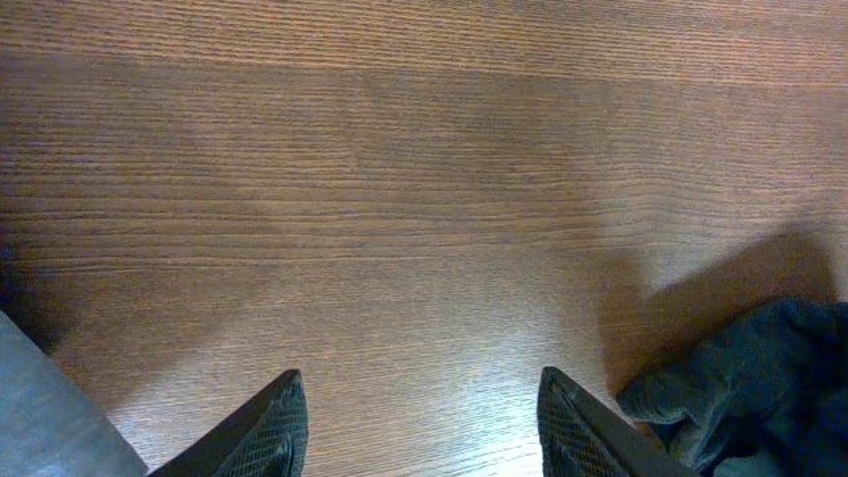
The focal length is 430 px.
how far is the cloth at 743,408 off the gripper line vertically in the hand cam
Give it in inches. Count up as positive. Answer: -6.3
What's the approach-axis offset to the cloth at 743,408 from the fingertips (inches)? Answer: 5.5
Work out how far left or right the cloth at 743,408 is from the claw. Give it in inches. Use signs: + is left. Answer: -8.6
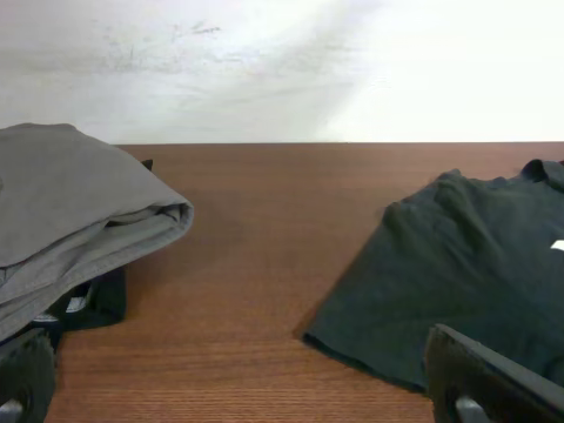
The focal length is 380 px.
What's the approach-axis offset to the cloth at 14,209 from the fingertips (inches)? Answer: 8.0
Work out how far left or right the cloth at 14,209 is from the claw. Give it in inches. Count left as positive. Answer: +7.2
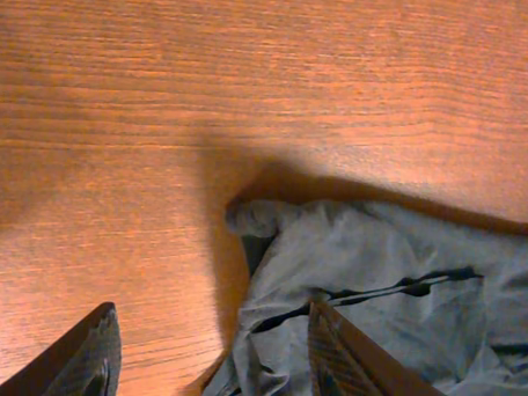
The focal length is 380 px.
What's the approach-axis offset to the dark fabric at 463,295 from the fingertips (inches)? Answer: 6.1
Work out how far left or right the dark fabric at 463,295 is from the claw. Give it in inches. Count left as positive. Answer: -7.7
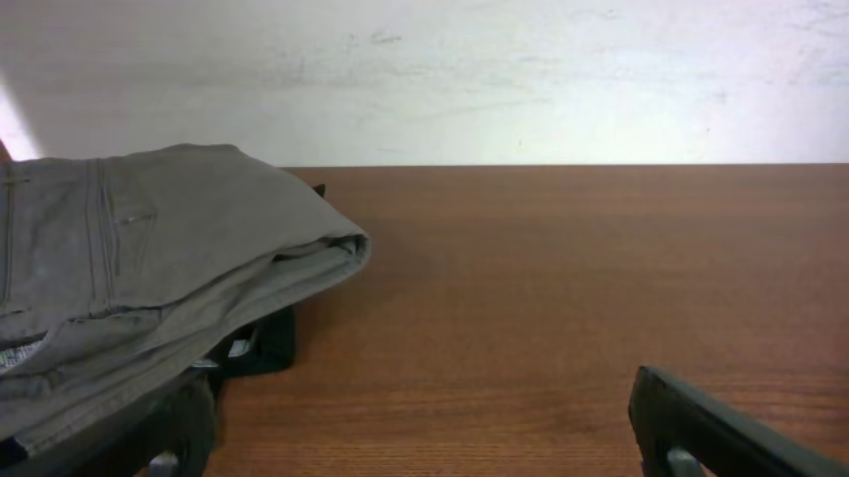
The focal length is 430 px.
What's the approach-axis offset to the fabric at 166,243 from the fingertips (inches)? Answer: 8.0
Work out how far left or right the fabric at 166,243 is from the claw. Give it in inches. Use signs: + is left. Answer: +7.3
